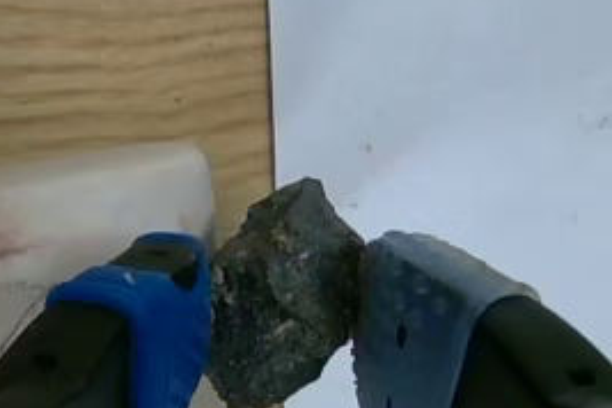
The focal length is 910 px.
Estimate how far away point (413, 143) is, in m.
0.134
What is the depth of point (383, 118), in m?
0.131
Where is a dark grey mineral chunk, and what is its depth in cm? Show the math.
Pixel: (283, 278)
Opposite edges: (281, 399), (290, 186)
Size in the image = sqrt((290 - 281)^2 + (399 - 186)^2) = 213 px
Real size: about 3.3 cm
Depth = focal length * real size / size in the image = 910 * 3.3 / 213 = 14.1 cm
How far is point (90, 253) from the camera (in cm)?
11.5
